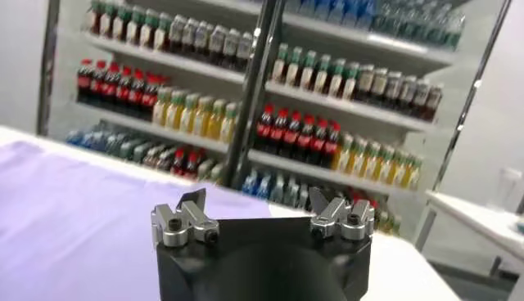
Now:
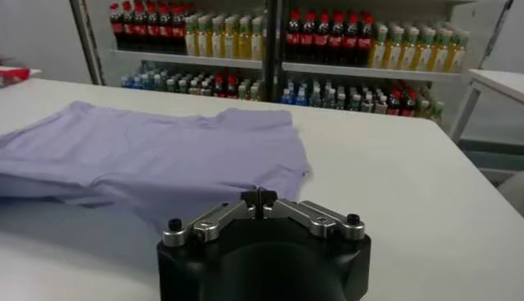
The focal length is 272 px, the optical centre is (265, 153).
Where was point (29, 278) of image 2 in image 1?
out of view
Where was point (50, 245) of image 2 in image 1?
out of view
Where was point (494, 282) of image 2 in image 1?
out of view
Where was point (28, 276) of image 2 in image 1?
out of view
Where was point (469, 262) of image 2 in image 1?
out of view
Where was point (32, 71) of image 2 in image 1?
out of view
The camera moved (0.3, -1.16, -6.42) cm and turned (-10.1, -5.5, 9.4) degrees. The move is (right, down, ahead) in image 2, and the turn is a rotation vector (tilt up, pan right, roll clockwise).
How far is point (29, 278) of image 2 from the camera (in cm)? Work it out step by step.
Match in image 1: out of view, so can't triangulate
Depth by eye ≈ 27.2 cm
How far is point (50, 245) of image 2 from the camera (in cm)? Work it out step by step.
Match in image 1: out of view, so can't triangulate
Depth by eye ≈ 30.5 cm
